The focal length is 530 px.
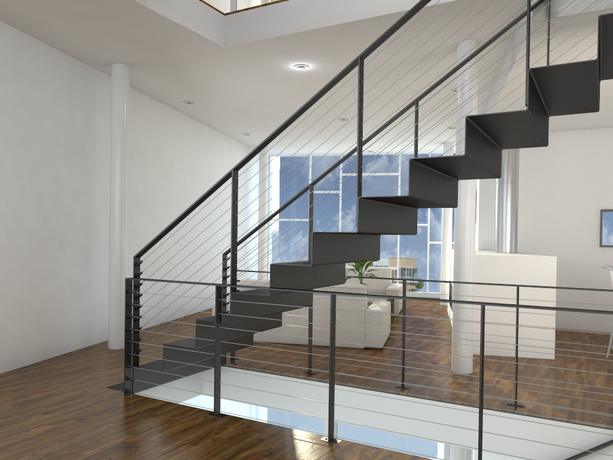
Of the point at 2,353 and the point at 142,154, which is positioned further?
the point at 142,154

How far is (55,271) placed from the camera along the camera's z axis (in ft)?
13.7

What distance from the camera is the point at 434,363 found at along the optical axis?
413 cm

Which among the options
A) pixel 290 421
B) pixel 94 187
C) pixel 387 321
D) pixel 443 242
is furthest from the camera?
pixel 290 421

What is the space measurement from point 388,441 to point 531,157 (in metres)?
3.68

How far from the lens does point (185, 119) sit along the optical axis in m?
6.32

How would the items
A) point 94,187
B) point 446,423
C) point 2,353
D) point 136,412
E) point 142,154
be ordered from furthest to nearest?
point 142,154, point 94,187, point 2,353, point 446,423, point 136,412

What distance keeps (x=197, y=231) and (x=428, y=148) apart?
154 inches

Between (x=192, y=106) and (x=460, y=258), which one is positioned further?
(x=192, y=106)

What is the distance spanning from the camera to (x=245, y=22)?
3.94 metres

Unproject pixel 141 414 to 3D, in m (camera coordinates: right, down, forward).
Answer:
(-0.89, 0.92, 2.87)

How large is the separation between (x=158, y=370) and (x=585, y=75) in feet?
8.78

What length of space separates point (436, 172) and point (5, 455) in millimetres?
2418

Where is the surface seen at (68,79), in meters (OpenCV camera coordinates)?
(-1.92, -1.32, 4.27)

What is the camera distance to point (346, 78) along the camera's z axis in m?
4.76

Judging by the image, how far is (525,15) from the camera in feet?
9.79

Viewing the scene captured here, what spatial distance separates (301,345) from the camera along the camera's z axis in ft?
15.6

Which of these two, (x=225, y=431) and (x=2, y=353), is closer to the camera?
(x=225, y=431)

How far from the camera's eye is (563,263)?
5.92 m

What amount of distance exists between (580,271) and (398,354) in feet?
8.88

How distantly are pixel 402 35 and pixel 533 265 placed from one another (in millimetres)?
2135

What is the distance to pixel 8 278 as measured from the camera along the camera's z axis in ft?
12.2

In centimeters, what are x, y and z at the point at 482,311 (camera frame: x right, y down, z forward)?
(72, 28, 217)
